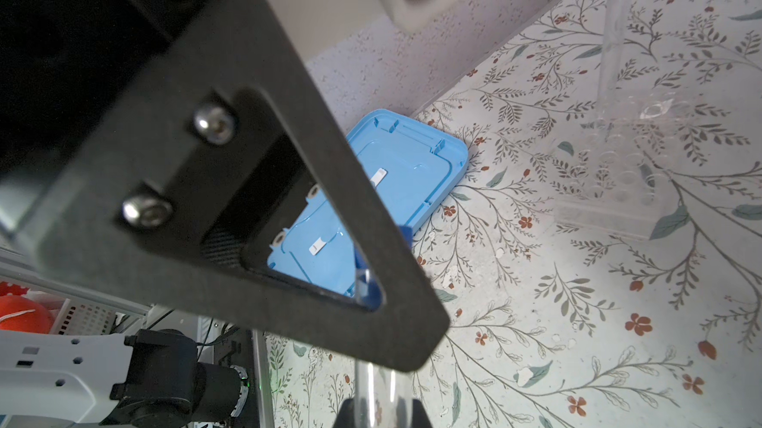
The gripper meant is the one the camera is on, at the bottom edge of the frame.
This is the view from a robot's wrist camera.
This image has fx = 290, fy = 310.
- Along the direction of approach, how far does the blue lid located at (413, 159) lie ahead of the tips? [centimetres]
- Roughly 37.7 cm.
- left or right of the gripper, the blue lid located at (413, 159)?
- Right, judging by the image.
